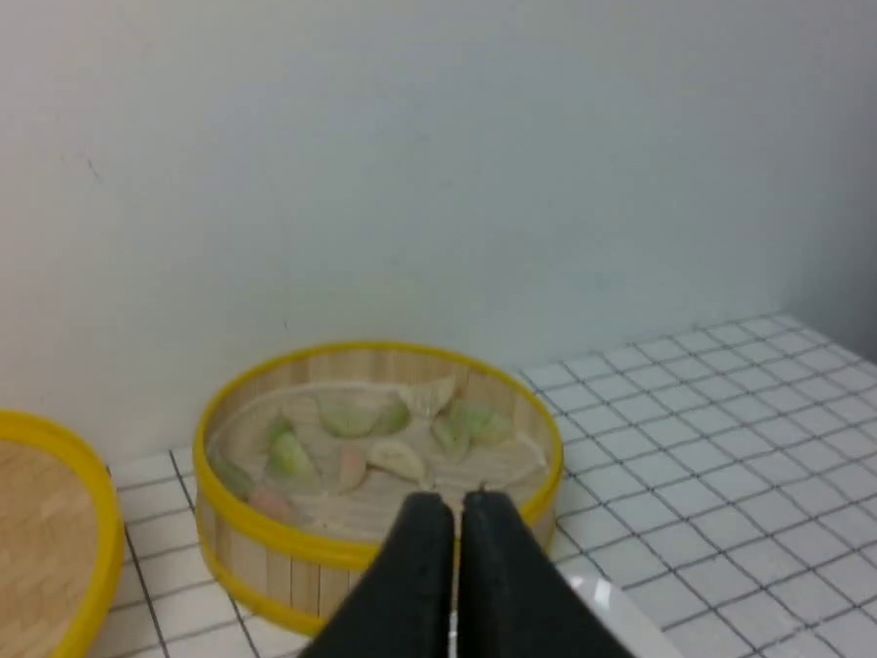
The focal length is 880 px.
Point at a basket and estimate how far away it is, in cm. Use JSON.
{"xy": [272, 576], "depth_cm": 54.4}
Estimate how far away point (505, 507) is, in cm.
11.0
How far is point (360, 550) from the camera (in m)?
0.520
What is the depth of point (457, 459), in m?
0.674
